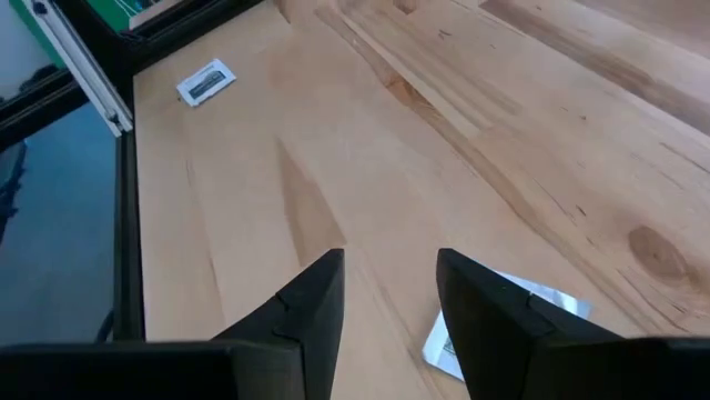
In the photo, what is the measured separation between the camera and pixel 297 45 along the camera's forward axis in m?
0.339

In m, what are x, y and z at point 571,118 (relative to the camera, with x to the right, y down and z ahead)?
(0.120, -0.047, 0.204)

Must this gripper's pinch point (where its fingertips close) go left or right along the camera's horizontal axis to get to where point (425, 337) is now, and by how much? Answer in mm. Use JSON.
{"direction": "right", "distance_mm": 19}

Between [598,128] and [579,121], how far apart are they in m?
0.010

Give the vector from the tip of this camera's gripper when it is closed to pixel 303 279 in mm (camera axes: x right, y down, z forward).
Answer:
(-24, -1, -27)

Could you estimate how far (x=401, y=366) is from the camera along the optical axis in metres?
0.160

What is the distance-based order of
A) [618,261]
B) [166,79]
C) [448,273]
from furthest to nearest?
[166,79] > [618,261] > [448,273]

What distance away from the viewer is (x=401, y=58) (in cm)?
28.1

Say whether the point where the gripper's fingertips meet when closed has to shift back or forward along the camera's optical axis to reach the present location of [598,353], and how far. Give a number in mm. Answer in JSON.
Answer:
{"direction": "back", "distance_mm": 65}

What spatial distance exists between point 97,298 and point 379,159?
8.31 inches

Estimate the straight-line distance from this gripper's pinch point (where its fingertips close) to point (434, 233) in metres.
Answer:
0.087

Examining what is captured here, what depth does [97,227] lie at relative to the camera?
28.2cm

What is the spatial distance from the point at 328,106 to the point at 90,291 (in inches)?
8.37

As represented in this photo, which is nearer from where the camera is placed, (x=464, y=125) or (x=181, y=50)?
(x=464, y=125)

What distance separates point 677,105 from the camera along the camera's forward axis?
0.188 metres

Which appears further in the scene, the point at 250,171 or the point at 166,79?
the point at 166,79

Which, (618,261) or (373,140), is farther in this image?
(373,140)

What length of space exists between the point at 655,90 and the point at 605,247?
103mm

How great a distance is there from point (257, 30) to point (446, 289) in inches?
14.71

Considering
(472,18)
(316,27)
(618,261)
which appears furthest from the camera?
(316,27)

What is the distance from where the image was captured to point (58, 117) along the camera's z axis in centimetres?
40.8

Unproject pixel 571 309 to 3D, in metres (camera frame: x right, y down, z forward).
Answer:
(0.089, 0.046, 0.151)

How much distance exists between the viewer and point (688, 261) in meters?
0.148

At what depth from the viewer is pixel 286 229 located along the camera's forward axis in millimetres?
223

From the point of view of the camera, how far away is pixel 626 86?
20.4 centimetres

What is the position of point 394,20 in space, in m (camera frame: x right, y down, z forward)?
(0.029, -0.156, 0.311)

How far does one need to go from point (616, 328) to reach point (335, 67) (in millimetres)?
258
